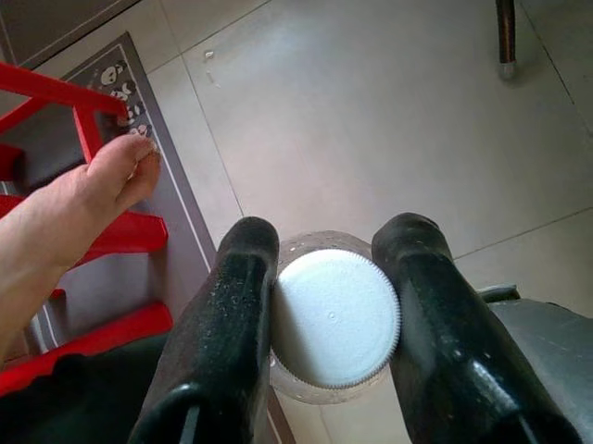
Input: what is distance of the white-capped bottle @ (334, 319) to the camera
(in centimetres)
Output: 7 centimetres
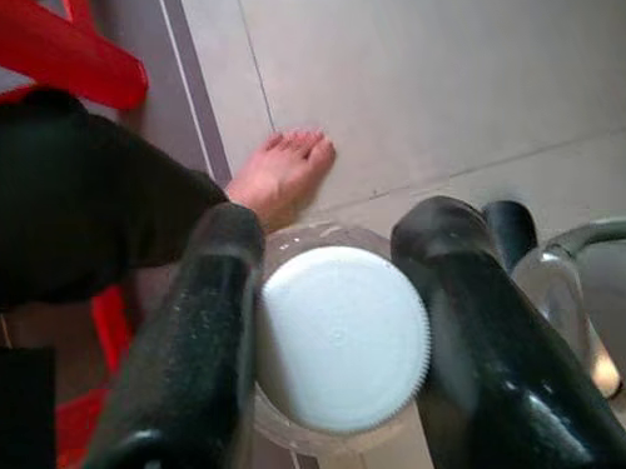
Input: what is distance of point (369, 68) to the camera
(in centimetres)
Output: 65 centimetres
